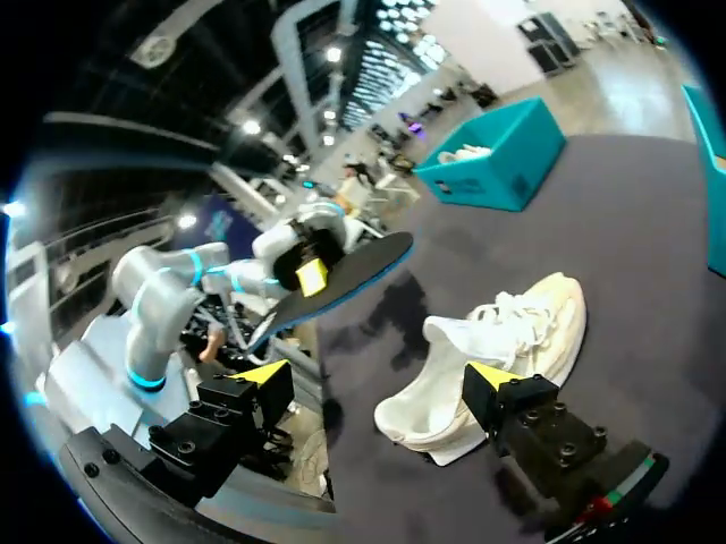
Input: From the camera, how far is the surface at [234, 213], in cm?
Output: 160.1 centimetres.
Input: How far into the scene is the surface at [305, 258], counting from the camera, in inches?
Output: 10.5 inches.
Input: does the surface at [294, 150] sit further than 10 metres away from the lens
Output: No.
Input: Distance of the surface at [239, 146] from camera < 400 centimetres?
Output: No.
